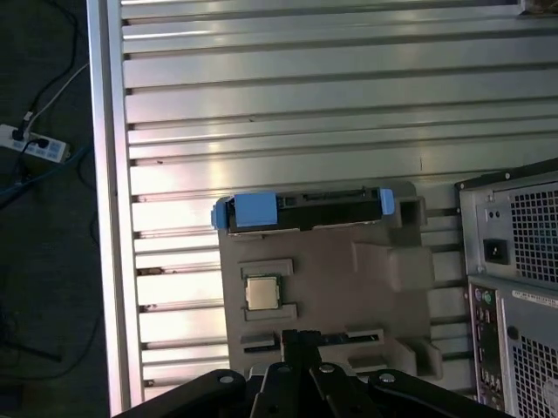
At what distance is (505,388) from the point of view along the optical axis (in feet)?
1.041

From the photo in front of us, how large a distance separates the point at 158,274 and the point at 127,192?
0.095m

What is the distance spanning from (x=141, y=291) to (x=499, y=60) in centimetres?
47.5

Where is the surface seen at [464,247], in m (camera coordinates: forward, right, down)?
(0.380, 0.207, 0.037)

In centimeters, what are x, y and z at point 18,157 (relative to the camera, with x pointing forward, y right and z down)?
(115.4, -87.5, -19.3)

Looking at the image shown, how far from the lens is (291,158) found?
379 millimetres

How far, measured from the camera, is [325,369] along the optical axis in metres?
0.118

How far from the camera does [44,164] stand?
3.909 ft

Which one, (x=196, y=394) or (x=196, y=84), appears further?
(x=196, y=84)

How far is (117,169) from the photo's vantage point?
1.228 feet

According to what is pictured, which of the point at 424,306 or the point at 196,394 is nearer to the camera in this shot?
the point at 196,394

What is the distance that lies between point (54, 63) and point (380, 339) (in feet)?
4.641

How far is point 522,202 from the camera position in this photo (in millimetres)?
301

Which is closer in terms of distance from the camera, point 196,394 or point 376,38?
point 196,394

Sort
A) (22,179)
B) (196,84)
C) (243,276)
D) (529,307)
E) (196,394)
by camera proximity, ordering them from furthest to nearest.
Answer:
(22,179) > (196,84) > (243,276) > (529,307) > (196,394)

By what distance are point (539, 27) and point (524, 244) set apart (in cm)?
27.1

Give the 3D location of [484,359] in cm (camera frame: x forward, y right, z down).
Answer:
(34.9, 21.1, 14.9)

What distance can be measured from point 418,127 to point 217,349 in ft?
1.082

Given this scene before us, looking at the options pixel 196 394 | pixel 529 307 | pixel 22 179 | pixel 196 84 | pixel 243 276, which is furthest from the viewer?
pixel 22 179

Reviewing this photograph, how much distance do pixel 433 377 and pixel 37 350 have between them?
132.4cm

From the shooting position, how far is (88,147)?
3.947 ft

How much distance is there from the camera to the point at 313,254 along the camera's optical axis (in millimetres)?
367

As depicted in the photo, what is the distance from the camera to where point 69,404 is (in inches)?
46.12
